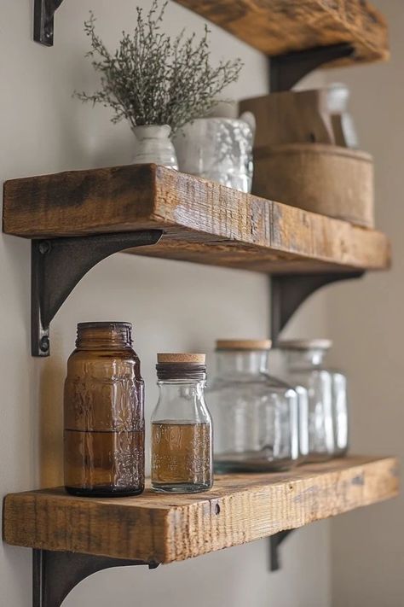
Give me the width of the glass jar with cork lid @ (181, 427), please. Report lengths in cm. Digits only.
7

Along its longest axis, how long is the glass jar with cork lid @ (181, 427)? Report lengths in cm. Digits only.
15

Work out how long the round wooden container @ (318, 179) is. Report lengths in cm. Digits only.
16

